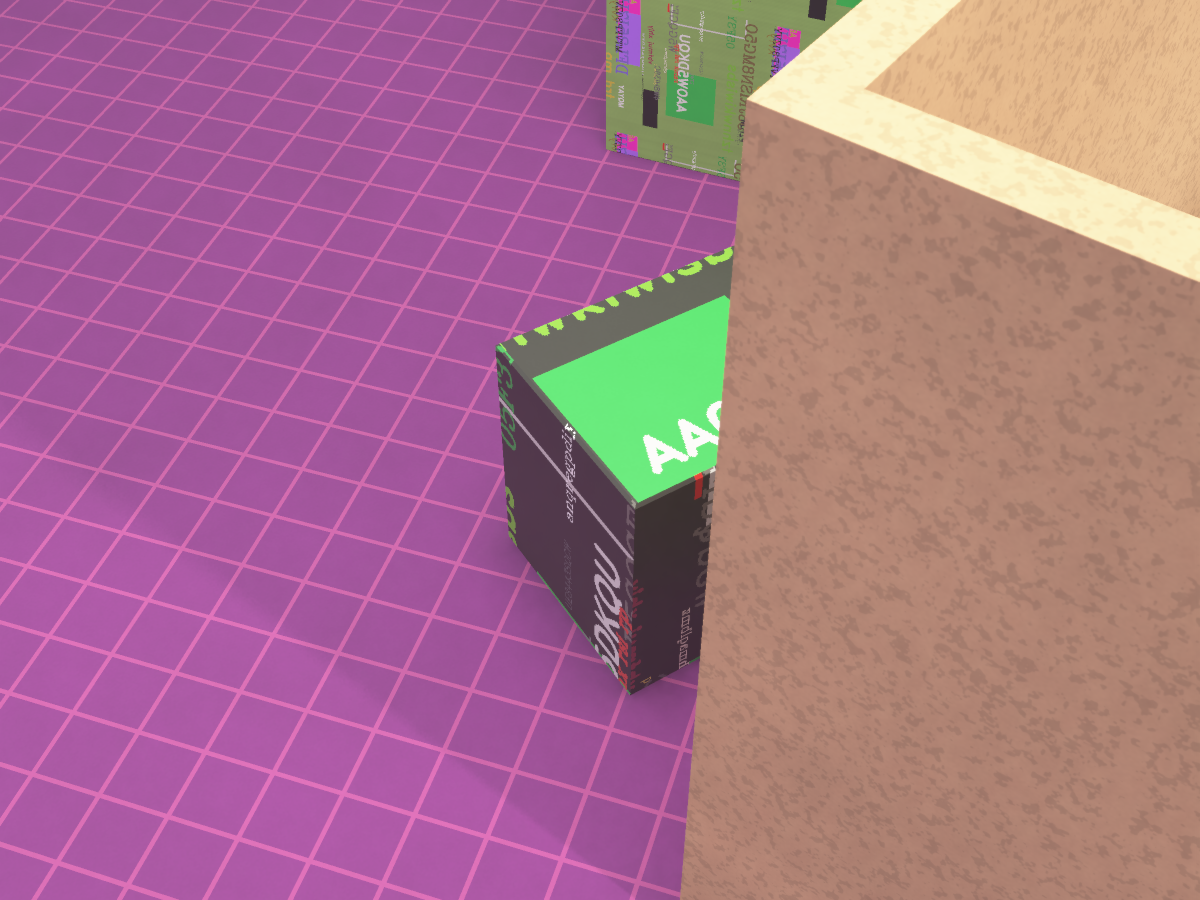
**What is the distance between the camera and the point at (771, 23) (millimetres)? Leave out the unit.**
476

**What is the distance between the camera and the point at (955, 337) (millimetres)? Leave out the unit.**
178

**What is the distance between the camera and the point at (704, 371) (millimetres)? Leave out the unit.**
354

